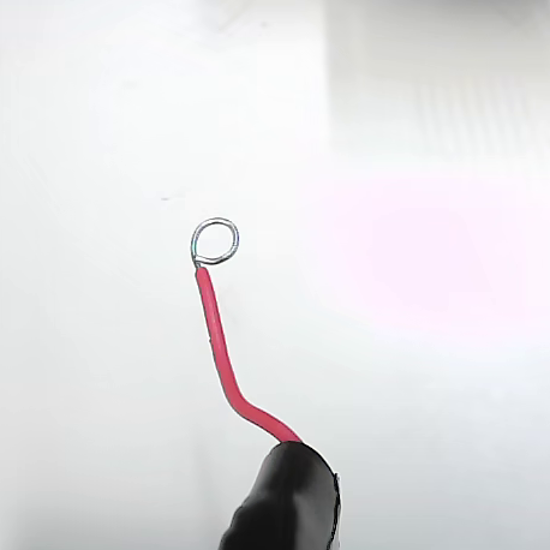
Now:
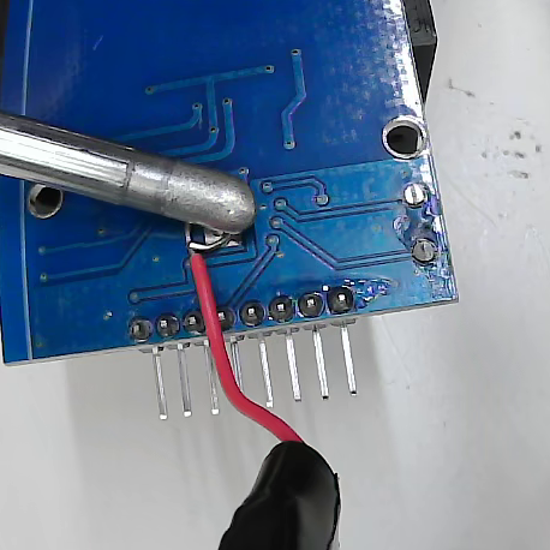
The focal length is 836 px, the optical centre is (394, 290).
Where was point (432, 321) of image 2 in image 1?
out of view
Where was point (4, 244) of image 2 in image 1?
out of view
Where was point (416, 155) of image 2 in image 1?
out of view
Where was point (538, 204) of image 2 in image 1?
out of view
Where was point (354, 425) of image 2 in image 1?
out of view
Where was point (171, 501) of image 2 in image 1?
[416, 139]
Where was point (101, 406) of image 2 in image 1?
[366, 77]
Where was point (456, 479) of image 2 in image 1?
out of view
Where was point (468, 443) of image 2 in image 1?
out of view
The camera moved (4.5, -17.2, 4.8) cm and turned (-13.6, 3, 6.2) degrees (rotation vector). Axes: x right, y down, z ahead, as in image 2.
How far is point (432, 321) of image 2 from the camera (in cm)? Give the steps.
In image 1: out of view, so can't triangulate
Estimated depth ≈ 22.3 cm
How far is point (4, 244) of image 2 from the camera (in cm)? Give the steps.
In image 1: out of view, so can't triangulate
Estimated depth ≈ 14.5 cm
